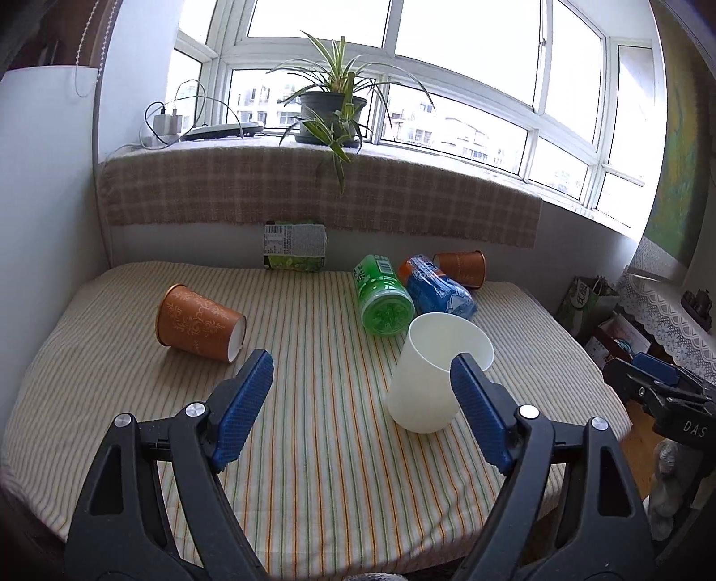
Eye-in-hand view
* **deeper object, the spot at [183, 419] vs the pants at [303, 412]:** no pants visible
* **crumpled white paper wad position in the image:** no crumpled white paper wad in view
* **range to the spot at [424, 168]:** 18in
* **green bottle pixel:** [383, 295]
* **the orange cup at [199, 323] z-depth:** 9in
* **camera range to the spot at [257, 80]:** 36in
